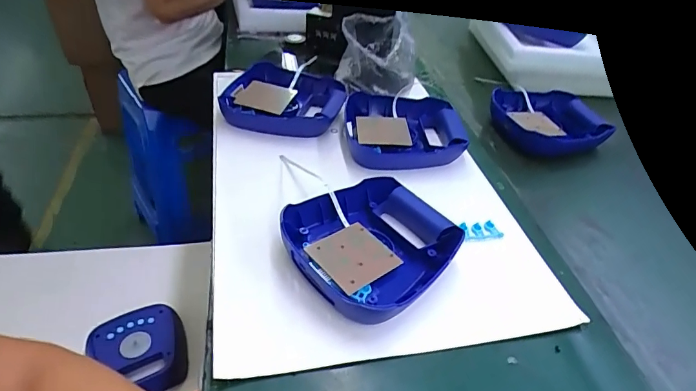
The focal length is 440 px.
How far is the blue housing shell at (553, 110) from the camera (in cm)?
78.9
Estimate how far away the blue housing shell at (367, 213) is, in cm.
50.7
